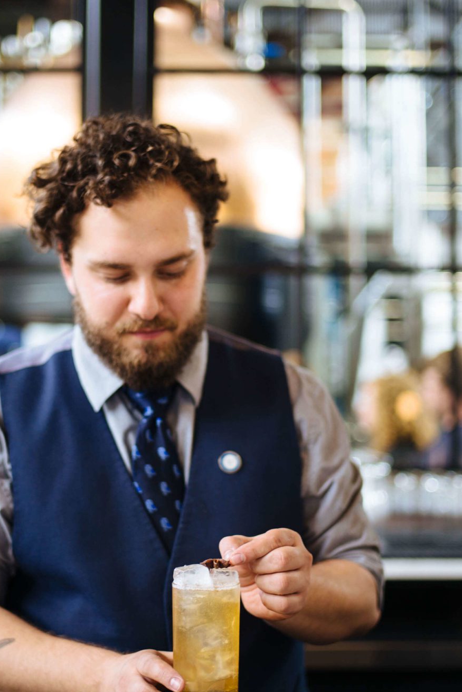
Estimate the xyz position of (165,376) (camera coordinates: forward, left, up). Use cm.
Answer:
(138, 10, -5)

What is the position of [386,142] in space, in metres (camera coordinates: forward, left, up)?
(8.78, -1.47, 1.92)

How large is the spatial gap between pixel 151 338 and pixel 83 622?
42cm

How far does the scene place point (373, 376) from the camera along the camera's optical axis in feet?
28.7

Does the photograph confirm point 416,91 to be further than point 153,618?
Yes

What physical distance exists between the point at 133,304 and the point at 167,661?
0.52 meters

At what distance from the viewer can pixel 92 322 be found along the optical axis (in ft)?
4.48

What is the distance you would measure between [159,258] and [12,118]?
3.77ft

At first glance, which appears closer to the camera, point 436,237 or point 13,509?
point 13,509

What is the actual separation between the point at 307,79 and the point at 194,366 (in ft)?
22.4

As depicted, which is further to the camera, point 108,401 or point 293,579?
point 108,401

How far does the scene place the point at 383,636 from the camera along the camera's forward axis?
241cm

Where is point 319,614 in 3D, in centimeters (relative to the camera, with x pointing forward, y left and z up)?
(129, -13, -38)

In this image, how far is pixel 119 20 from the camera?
8.51 feet

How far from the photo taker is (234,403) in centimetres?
145

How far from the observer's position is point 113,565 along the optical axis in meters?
1.32

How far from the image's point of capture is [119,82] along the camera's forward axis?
8.63ft

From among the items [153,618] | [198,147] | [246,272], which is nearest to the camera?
[153,618]

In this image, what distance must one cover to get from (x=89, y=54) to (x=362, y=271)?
1.19 metres

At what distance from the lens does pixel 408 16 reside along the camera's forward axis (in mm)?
9008

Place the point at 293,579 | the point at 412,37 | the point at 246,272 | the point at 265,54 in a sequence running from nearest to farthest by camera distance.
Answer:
the point at 293,579, the point at 246,272, the point at 265,54, the point at 412,37

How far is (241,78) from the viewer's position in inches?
93.8

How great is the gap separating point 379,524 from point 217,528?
5.42ft
